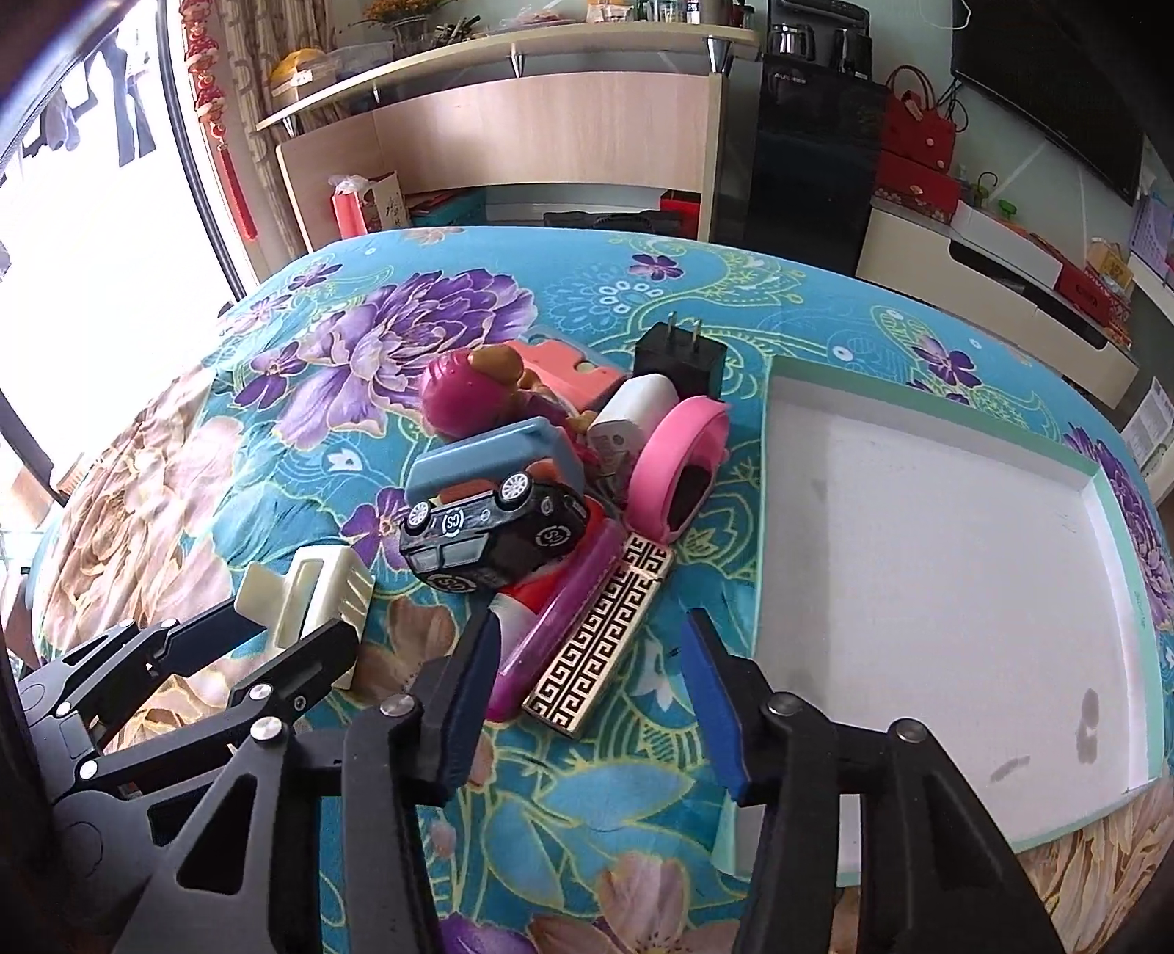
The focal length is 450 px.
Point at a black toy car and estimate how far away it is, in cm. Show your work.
Position in the image: (486, 541)
Opposite edges: (482, 493), (510, 584)
Apparent size = √((510 - 482)² + (584 - 493)²) = 95 px
Real size ≈ 3.3 cm
Distance = focal length · real size / apparent size = 450 · 3.3 / 95 = 15.6 cm
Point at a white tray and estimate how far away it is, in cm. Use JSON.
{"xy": [952, 574], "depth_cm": 16.0}
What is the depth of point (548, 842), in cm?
11.7
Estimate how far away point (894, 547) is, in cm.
17.2
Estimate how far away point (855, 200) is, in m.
0.802
